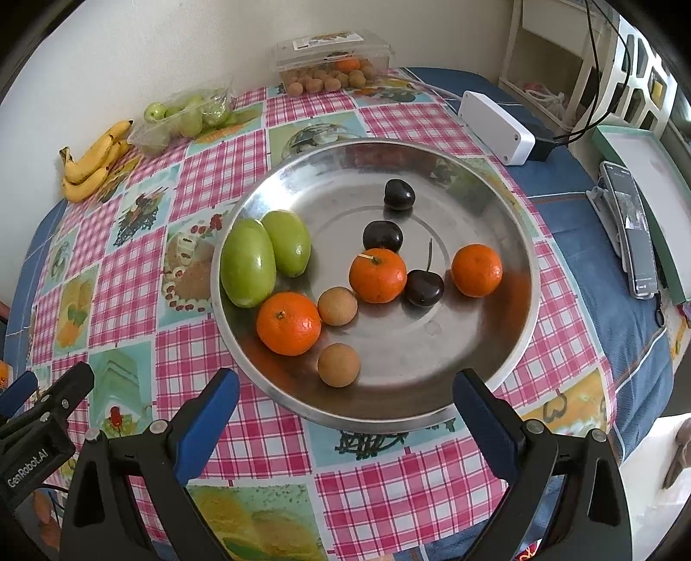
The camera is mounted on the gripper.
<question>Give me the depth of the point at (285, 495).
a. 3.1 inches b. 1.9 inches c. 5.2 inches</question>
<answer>c</answer>
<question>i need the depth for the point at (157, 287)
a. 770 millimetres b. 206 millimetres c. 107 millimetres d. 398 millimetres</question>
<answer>b</answer>
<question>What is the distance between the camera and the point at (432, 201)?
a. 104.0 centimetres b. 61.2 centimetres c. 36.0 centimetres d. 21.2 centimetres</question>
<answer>d</answer>
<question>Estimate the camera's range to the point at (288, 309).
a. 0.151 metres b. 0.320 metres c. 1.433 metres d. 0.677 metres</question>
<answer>a</answer>
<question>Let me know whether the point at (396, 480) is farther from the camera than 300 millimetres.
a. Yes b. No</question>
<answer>b</answer>
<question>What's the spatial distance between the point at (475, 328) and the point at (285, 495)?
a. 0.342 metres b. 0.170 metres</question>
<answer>b</answer>
